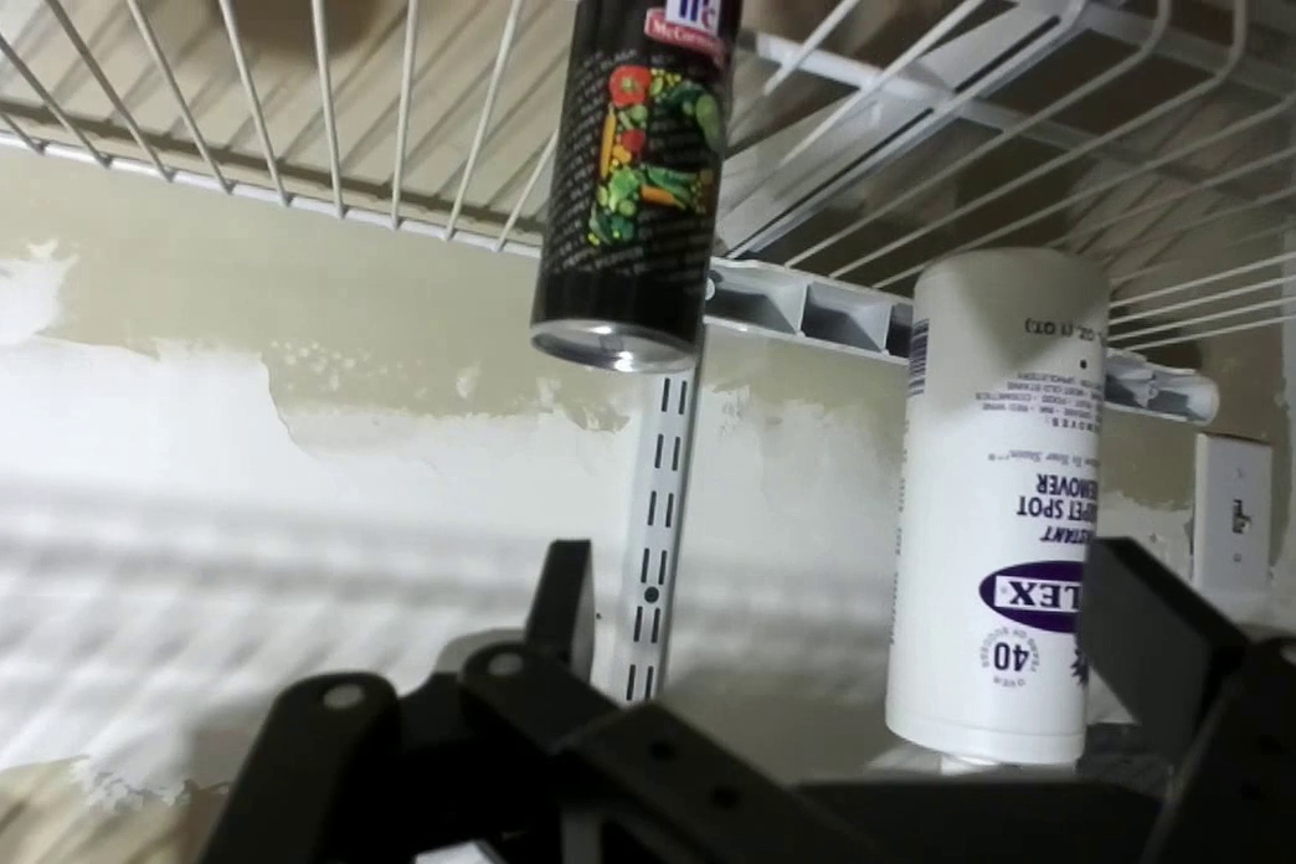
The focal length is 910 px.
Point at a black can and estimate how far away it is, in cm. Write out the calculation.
Position in the image: (634, 188)
Edges: (555, 167), (719, 190)
Size in the image = √((719 − 555)² + (190 − 167)²) = 166 px
True size ≈ 3.8 cm
Distance from the camera = focal length × true size / size in the image = 910 × 3.8 / 166 = 20.8 cm
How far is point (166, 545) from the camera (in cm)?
43.5
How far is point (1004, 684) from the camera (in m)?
0.350
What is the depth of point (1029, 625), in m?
0.352
